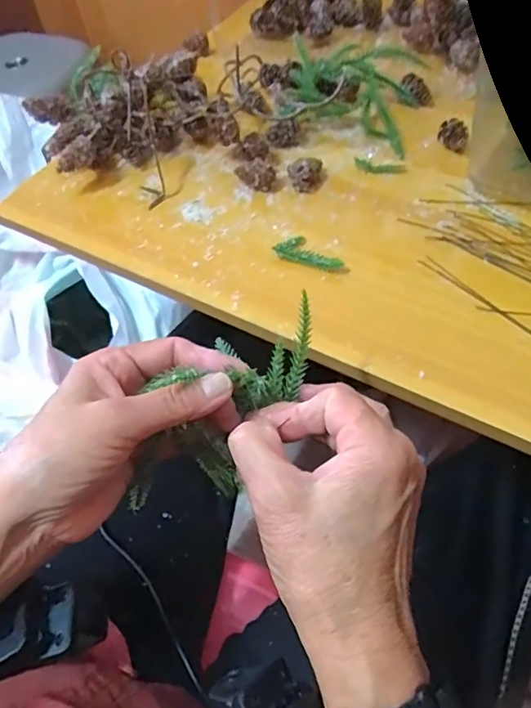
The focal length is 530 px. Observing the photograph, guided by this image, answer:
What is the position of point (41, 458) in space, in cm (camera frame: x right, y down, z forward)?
(-9.7, 4.5, 22.8)

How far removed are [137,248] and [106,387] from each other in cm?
20.2

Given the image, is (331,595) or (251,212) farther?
(251,212)

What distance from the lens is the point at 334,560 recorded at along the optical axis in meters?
0.205

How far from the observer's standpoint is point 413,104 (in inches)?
20.31

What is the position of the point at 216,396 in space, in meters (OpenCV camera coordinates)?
(-0.024, 0.021, 0.258)

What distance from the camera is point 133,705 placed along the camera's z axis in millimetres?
254

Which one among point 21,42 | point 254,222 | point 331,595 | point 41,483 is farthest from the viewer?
point 21,42

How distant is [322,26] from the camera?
1.865ft

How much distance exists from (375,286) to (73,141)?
282 mm

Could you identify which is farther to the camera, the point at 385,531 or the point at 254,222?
the point at 254,222

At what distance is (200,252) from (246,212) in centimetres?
5.7

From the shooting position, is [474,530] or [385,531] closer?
[385,531]

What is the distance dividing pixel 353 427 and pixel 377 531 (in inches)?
1.73

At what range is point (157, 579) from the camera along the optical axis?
15.48 inches

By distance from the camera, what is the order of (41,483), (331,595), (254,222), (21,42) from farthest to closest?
(21,42) → (254,222) → (41,483) → (331,595)

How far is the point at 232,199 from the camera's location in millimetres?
457

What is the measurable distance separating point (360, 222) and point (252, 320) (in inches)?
5.04

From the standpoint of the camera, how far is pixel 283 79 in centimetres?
52.3

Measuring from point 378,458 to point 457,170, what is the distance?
332 millimetres

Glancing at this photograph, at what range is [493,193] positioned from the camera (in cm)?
43.4

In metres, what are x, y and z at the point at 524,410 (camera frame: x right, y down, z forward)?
(0.161, 0.035, 0.328)

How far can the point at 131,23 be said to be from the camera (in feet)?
3.522
